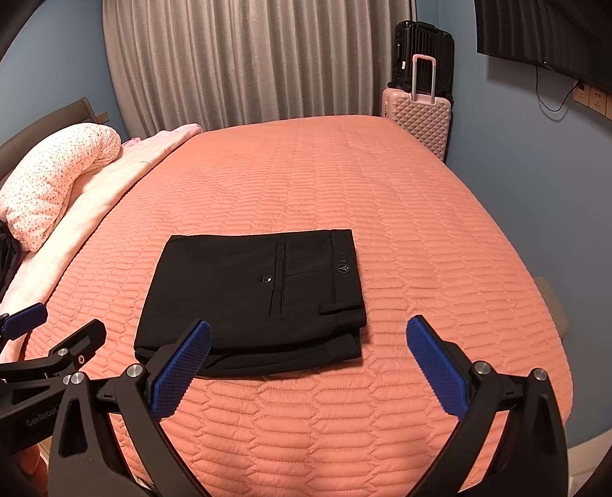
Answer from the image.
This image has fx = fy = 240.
Input: Say whether the surface at (445, 176) is located less than 0.9 m from the camera that shot this. Write 1 for yes and 0 for no.
Output: 1
Input: What depth would a depth sensor at the camera report for the surface at (271, 430)?
Output: approximately 0.216 m
Input: Tell me the distance from the viewpoint to the surface at (411, 233).
Output: approximately 0.454 m
Input: For this image, determine the depth of the surface at (256, 447).
Output: approximately 0.199 m
Input: From where this photo was taken, how far away is the surface at (150, 135)?
Output: approximately 1.485 m
Input: Is the surface at (281, 174) farther from the camera than the surface at (402, 358)? Write 1 for yes and 0 for no.
Output: 1
